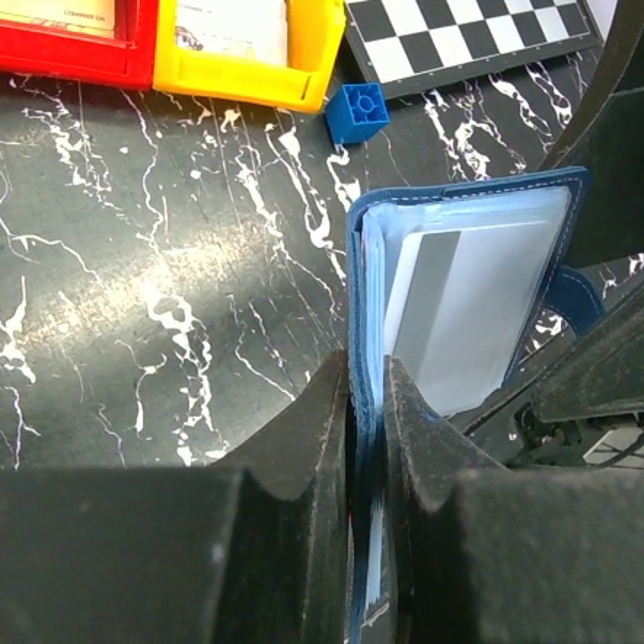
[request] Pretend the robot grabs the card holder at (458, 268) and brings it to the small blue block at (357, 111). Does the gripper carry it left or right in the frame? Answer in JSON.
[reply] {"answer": "left"}
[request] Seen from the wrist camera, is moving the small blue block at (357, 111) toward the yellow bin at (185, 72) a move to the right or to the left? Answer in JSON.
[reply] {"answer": "left"}
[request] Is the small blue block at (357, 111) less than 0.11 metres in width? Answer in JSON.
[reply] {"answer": true}
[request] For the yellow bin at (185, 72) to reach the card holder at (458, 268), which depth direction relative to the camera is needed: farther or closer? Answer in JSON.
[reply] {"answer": "closer"}
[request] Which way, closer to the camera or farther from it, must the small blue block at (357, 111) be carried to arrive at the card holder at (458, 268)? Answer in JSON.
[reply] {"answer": "closer"}
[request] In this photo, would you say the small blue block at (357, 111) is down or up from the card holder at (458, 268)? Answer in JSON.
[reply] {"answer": "up"}
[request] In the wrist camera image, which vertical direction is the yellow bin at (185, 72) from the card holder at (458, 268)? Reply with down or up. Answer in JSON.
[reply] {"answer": "up"}
